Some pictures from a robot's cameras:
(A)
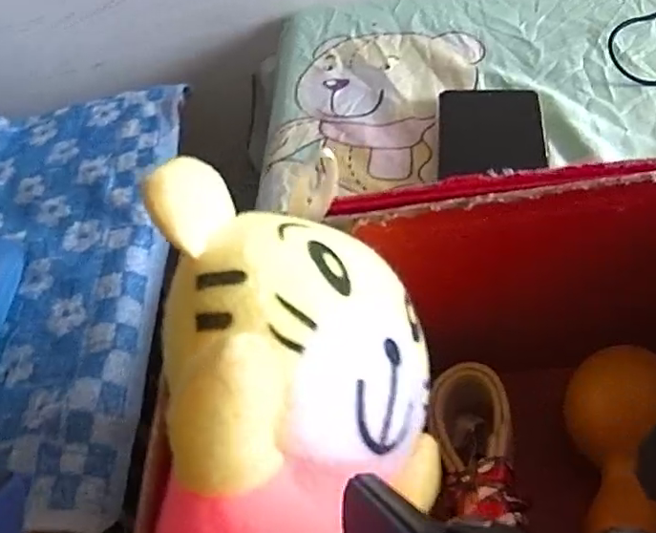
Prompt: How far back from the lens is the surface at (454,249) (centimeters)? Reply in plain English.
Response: The camera sees the surface at (454,249) at a depth of 28.7cm.

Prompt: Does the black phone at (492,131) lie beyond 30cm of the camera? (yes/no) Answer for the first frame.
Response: Yes

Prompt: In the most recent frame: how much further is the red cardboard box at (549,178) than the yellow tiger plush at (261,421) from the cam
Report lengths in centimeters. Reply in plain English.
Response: From the camera, the red cardboard box at (549,178) is more distant than the yellow tiger plush at (261,421) by 7.7cm.

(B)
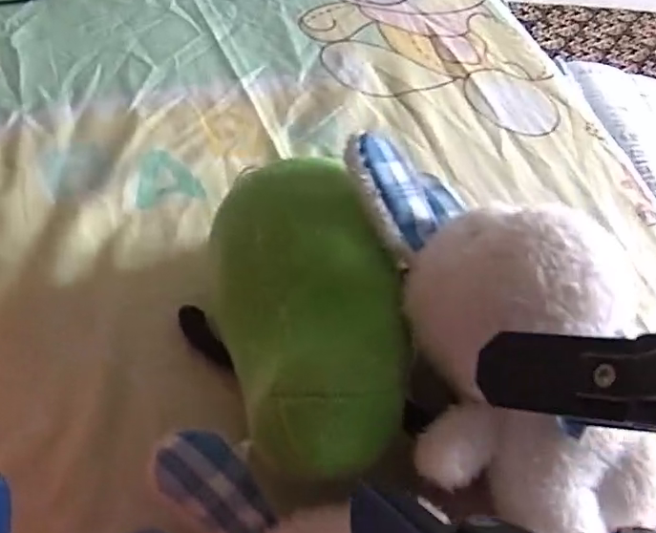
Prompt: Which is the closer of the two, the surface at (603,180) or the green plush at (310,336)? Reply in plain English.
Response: In the comparison between the surface at (603,180) and the green plush at (310,336), the closer to the camera is the green plush at (310,336).

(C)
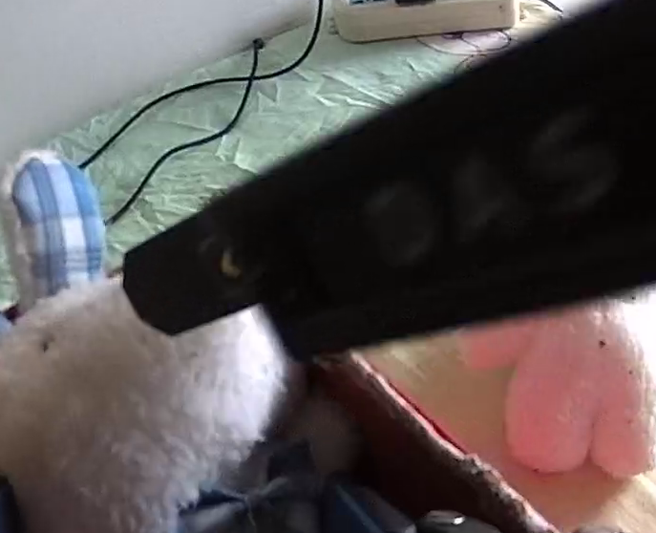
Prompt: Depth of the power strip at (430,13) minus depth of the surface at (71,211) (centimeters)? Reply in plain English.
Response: From the viewpoint, the power strip at (430,13) is farther than the surface at (71,211) by approximately 41.1cm.

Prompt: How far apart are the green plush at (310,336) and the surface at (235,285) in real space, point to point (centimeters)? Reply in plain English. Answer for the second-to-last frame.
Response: The green plush at (310,336) and the surface at (235,285) sit about 4.1cm from each other.

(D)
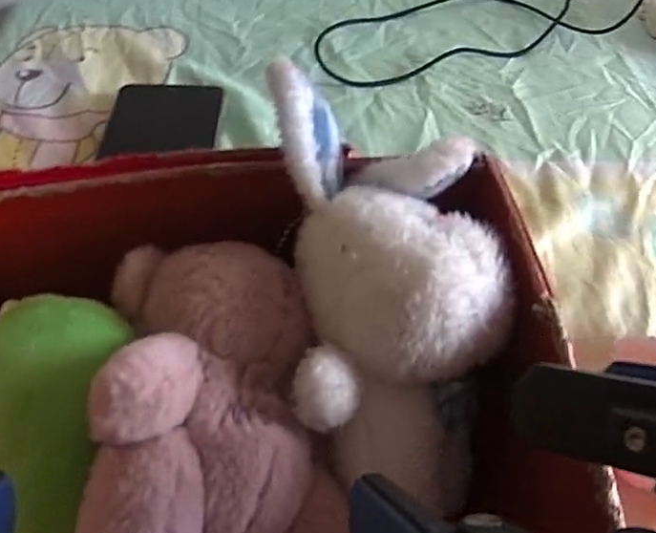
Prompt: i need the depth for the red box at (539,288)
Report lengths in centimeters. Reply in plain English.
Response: Measured from the camera, the red box at (539,288) is 21.5cm away.

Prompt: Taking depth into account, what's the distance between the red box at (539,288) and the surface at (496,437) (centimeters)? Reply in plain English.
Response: The actual distance between the red box at (539,288) and the surface at (496,437) is close to 5.5cm.

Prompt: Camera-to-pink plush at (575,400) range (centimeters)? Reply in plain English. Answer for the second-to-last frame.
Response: The camera is separated from the pink plush at (575,400) by 25.9cm.

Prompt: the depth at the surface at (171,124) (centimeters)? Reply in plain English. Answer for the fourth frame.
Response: From the lens, the surface at (171,124) is about 44.1cm away.

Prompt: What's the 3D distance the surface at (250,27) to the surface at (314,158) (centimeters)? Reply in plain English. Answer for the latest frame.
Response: The Euclidean distance from the surface at (250,27) to the surface at (314,158) measures 35.5cm.

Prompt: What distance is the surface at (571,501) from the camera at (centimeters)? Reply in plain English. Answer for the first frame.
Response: The estimated depth of the surface at (571,501) from the camera is 30.1cm.

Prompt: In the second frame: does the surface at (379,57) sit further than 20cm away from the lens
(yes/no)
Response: Yes

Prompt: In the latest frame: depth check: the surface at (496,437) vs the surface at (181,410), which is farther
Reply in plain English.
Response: Checking the surface at (496,437) against the surface at (181,410), the farther from the camera turns out to be the surface at (496,437).

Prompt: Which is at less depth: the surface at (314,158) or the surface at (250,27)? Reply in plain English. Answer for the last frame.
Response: Looking at the surface at (314,158) and the surface at (250,27), the camera sits closer to the surface at (314,158).

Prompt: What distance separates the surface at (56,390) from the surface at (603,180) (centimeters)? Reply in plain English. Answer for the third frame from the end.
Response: The surface at (56,390) and the surface at (603,180) are 33.1cm apart.

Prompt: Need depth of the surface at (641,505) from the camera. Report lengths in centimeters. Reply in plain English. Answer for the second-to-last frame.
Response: Looking through the camera, the surface at (641,505) is about 25.4cm away.

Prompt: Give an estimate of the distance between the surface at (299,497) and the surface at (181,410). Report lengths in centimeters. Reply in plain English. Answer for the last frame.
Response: Going straight from the surface at (299,497) to the surface at (181,410) covers 4.4cm.

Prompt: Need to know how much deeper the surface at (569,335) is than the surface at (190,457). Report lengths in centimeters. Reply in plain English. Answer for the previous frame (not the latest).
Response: Seen from the camera, the surface at (569,335) lies further off than the surface at (190,457) by about 13.0cm.

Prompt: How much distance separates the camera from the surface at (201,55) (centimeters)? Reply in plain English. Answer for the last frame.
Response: Looking through the camera, the surface at (201,55) is about 51.5cm away.

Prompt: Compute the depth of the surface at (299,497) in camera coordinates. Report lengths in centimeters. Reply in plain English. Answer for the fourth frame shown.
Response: Along the camera's viewing axis, the surface at (299,497) is 20.0cm out.

